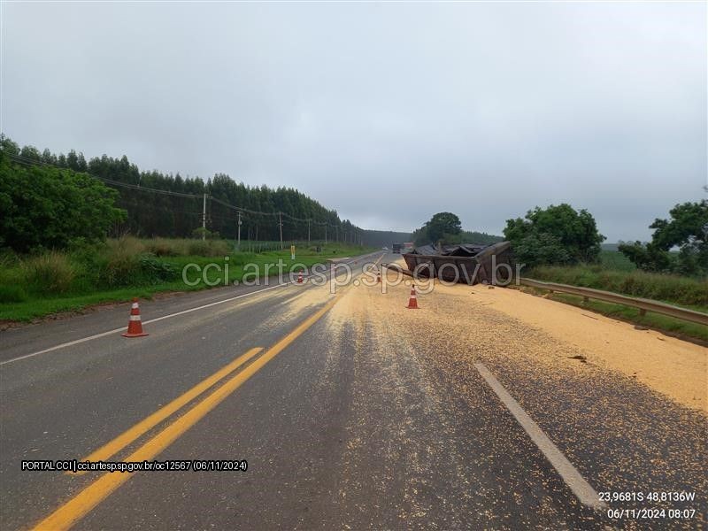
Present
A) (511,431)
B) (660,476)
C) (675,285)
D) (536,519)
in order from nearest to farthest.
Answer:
(536,519), (660,476), (511,431), (675,285)

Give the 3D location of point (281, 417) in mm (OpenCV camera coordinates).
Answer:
(-693, 1457, 4094)

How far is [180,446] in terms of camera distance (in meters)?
3.44

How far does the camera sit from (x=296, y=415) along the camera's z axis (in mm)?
4145

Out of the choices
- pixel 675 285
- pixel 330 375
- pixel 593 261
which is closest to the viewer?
pixel 330 375

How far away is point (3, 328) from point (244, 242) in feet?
208

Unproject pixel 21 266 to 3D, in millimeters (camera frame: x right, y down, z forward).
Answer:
(-10565, 42, 13555)

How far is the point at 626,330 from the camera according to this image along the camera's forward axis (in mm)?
9547

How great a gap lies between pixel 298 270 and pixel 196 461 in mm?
30819

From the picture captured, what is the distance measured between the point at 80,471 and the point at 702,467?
468cm

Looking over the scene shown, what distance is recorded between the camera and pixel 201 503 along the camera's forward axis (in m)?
2.74

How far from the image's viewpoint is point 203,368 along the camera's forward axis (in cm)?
577

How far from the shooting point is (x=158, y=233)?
7381 centimetres

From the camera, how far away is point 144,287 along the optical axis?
17.1m

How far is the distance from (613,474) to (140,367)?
218 inches

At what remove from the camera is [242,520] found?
8.35 ft

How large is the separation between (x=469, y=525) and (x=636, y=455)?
1871 millimetres

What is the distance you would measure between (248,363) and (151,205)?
7534 cm

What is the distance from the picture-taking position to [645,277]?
48.6 ft

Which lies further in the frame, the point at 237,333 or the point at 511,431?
the point at 237,333

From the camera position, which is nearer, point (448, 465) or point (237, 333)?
point (448, 465)

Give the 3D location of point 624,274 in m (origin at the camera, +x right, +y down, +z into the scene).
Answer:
(10.16, 0.35, 16.02)

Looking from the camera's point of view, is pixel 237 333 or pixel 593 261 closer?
pixel 237 333
